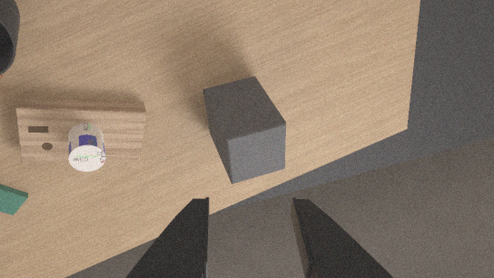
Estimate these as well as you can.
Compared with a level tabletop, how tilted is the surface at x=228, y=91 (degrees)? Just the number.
90

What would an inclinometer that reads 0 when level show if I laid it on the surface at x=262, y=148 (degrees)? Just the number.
0

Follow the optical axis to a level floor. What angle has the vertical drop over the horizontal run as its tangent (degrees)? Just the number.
45

